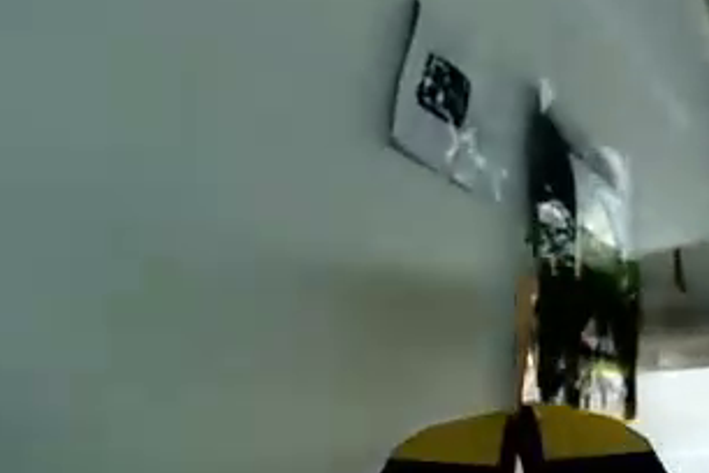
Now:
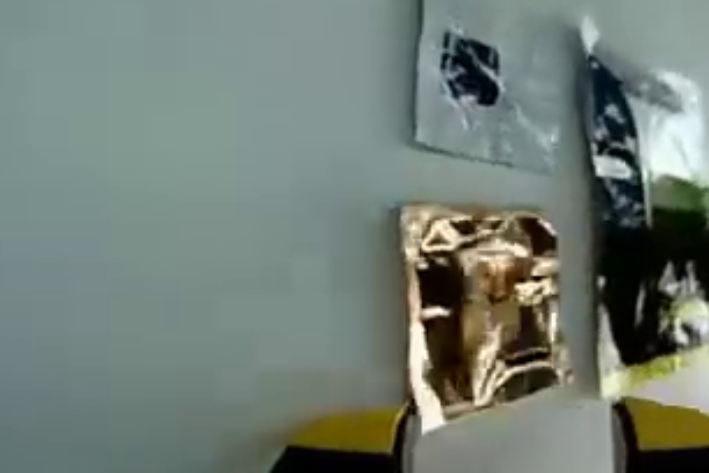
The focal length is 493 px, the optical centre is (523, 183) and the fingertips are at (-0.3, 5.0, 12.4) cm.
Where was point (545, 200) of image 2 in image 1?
[492, 229]
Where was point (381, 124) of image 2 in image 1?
[360, 126]
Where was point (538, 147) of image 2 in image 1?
[491, 179]
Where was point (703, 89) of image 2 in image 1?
[634, 177]
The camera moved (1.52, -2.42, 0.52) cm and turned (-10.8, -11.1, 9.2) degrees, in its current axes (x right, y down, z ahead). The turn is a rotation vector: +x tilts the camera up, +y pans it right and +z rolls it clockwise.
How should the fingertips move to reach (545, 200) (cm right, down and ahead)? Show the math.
Match in image 1: (492, 229)
Lens distortion: small
With the camera's turn undone = (492, 229) rotated by (10.8, 11.1, -9.2) degrees = (588, 133)
Parallax in y = 133 − 200 = -67 px
Pixels from centre = 133 − 183 = -50 px
Depth = (focal length × move down − pixels from centre × move ahead) / parallax = (493 × (-2.42) − (-50) × 0.52) / (-67) = (-1193.06 − (-26)) / (-67) = -1167.06 / (-67) = 17.4 cm
Right of the camera = (x − centre x) × depth / focal length = (545 − 523) × 17.4 / 493 = 0.8 cm
Down from the camera = (y − centre y) × depth / focal length = (200 − 183) × 17.4 / 493 = 0.6 cm
Offset = (right, down, depth) − fingertips = (0.8, 0.6, 17.4) − (-0.3, 5.0, 12.4) = (1.1, -4.4, 5.0) cm
Between the fingers? no
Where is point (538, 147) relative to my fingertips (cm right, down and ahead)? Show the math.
Match in image 1: (491, 179)
Lens distortion: small
With the camera's turn undone = (491, 179) rotated by (10.8, 11.1, -9.2) degrees = (579, 82)
Parallax in y = 82 − 147 = -65 px
Pixels from centre = 82 − 183 = -101 px
Depth = (focal length × move down − pixels from centre × move ahead) / parallax = (493 × (-2.42) − (-101) × 0.52) / (-65) = (-1193.06 − (-52.52)) / (-65) = -1140.54 / (-65) = 17.5 cm
Right of the camera = (x − centre x) × depth / focal length = (538 − 523) × 17.5 / 493 = 0.5 cm
Down from the camera = (y − centre y) × depth / focal length = (147 − 183) × 17.5 / 493 = -1.3 cm
Offset = (right, down, depth) − fingertips = (0.5, -1.3, 17.5) − (-0.3, 5.0, 12.4) = (0.8, -6.3, 5.1) cm
Between the fingers? no
